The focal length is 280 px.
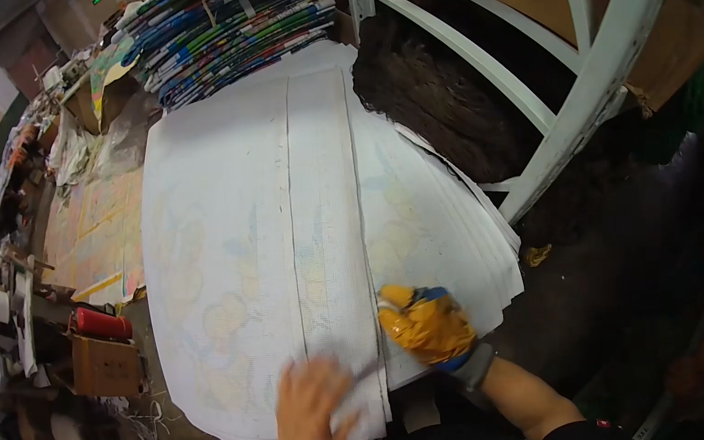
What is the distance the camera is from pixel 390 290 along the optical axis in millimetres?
316

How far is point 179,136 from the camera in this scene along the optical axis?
52.5 cm

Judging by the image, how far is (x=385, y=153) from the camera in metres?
0.464

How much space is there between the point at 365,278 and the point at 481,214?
209 mm

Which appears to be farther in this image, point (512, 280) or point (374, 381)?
point (512, 280)

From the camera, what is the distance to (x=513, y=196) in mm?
358

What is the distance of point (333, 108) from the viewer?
1.639 ft

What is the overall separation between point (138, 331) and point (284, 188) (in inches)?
57.59

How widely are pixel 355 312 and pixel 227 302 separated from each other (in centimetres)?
18.8

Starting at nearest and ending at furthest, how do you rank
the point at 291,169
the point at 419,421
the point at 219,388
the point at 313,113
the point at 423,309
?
the point at 423,309 < the point at 219,388 < the point at 291,169 < the point at 313,113 < the point at 419,421

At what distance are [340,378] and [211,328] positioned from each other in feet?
0.714

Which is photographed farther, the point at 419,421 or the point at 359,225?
the point at 419,421

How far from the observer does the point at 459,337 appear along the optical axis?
262mm

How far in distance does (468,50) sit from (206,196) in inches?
18.59

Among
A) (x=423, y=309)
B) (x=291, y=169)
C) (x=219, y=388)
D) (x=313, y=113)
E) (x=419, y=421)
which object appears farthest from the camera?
(x=419, y=421)

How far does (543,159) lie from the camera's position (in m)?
0.261

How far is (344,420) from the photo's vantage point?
23.3 centimetres

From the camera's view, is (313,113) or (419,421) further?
(419,421)

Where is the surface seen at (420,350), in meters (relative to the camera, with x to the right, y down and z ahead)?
(0.071, 0.137, 0.267)

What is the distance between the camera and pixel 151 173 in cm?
50.8

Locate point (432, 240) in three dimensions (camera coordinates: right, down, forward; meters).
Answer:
(0.117, 0.030, 0.399)

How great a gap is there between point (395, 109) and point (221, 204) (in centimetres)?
33.5

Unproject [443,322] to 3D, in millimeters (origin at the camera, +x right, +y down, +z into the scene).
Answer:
(93, 105, 264)
